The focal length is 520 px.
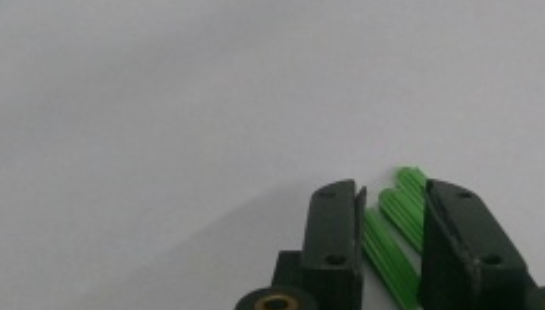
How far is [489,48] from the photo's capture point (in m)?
0.143

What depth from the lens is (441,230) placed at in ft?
0.260

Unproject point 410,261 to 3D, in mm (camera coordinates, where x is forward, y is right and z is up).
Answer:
(97, 27, -21)

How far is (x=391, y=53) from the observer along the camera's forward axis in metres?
0.140

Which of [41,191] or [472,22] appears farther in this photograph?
[472,22]

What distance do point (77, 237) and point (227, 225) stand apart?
3.1 cm

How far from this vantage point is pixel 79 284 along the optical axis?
10.7 cm

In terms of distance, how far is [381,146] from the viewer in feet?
0.412

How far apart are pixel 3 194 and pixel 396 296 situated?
0.085 m

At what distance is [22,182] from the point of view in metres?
0.118

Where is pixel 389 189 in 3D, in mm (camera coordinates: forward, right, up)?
(117, 27, -8)

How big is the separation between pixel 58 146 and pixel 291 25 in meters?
0.066

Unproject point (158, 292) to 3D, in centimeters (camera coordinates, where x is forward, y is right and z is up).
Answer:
(10.7, -2.3, -2.8)

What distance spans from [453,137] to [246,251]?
0.196ft

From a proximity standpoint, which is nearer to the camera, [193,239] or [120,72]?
[193,239]

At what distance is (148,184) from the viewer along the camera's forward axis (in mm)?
119

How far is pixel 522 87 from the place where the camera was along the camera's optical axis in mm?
137

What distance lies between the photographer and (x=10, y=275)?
10.8 cm

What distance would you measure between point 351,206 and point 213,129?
4.8cm

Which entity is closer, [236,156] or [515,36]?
[236,156]
